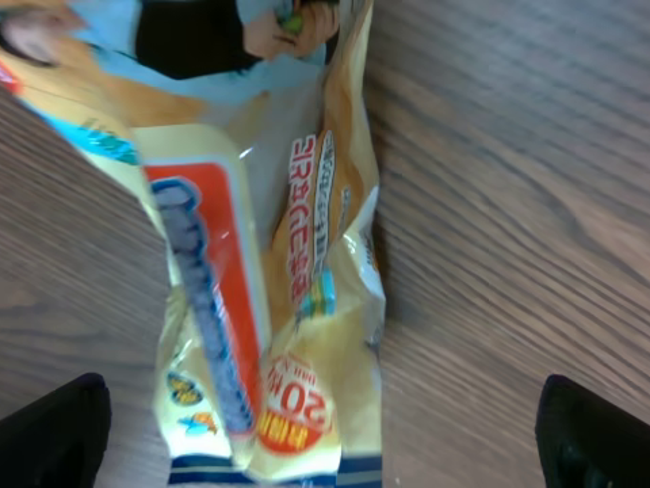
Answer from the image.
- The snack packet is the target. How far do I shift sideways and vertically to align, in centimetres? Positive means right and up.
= [-2.3, +6.1]
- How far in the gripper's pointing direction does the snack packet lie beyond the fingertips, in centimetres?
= 2.1
